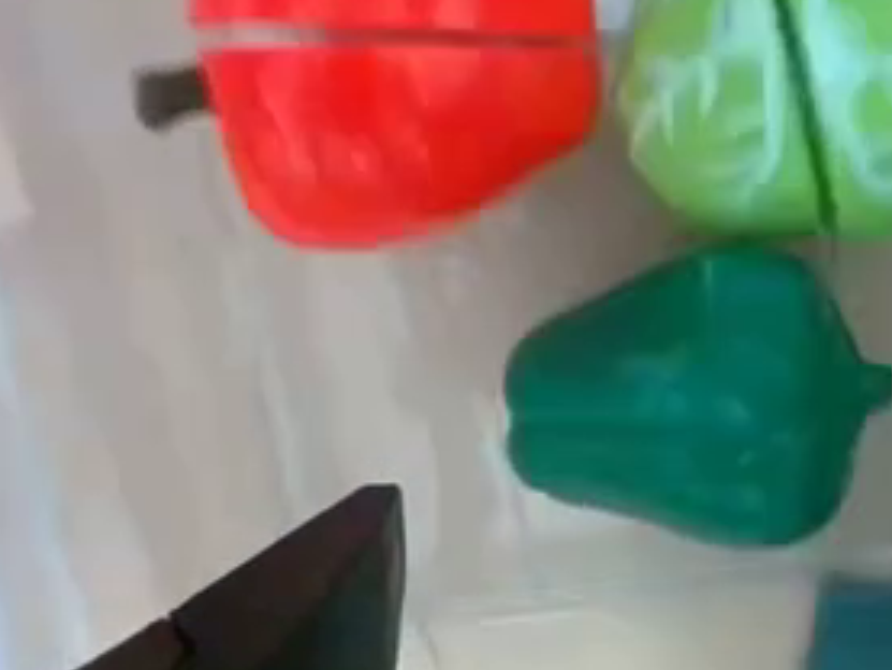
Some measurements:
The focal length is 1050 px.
### Sweeping your gaze up the frame from its lower edge, which would you notice first, the green toy pepper at (693, 394) or the red toy fruit at (413, 91)?
the green toy pepper

### If my eyes are on the red toy fruit at (413, 91) and I'm where the camera is, should I glance right or left to spot the green toy pepper at (693, 394)?
right

### If the wrist camera rolled 180 degrees about its lens axis, on which side of the red toy fruit at (413, 91) would the green toy pepper at (693, 394) appear, left or right?
left

### With y measured upward from the image's bottom edge, which of the red toy fruit at (413, 91) or the green toy pepper at (693, 394) comes first when sorting by y ascending?
the green toy pepper

